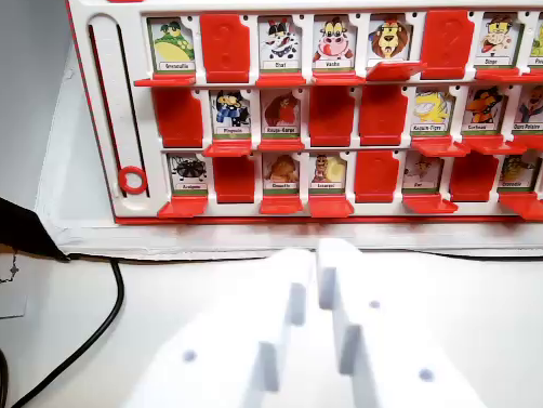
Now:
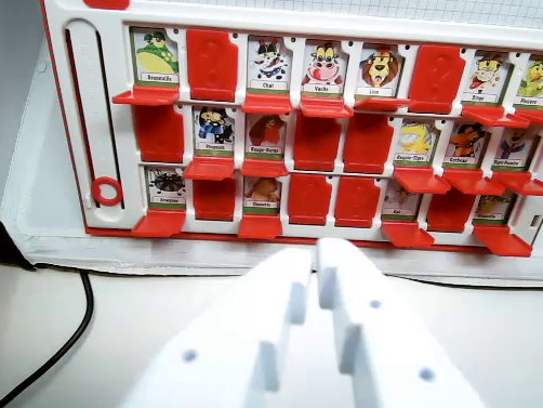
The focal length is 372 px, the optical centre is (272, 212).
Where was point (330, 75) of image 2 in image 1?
[340, 49]
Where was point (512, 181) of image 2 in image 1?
[534, 142]
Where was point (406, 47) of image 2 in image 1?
[413, 14]
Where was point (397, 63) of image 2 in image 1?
[406, 32]
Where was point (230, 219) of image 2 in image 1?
[251, 201]
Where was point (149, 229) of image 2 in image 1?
[173, 215]
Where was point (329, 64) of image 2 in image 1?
[338, 39]
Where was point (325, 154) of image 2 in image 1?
[340, 129]
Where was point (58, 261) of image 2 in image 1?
[90, 251]
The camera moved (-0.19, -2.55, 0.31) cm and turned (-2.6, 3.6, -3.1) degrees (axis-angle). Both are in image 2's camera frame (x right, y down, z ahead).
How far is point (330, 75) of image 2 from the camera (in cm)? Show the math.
Same point in image 1: (340, 49)
Lens distortion: small
Corrected for the turn = (340, 49) rotated by (2.6, -3.6, 3.1) degrees = (326, 34)
Disparity in y = 34 - 75 = -41 px
Pixels from centre = 34 - 212 = -178 px
Depth = (focal length · move down - pixels from centre · move ahead) / disparity = (372 · (-2.55) - (-178) · 0.31) / (-41) = (-948.6 - (-55.18)) / (-41) = -893.42 / (-41) = 21.8 cm
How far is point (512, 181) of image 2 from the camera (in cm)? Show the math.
Same point in image 1: (534, 142)
Lens distortion: small
Corrected for the turn = (534, 142) rotated by (2.6, -3.6, 3.1) degrees = (506, 141)
Disparity in y = 141 - 181 = -40 px
Pixels from centre = 141 - 212 = -71 px
Depth = (focal length · move down - pixels from centre · move ahead) / disparity = (372 · (-2.55) - (-71) · 0.31) / (-40) = (-948.6 - (-22.01)) / (-40) = -926.59 / (-40) = 23.2 cm
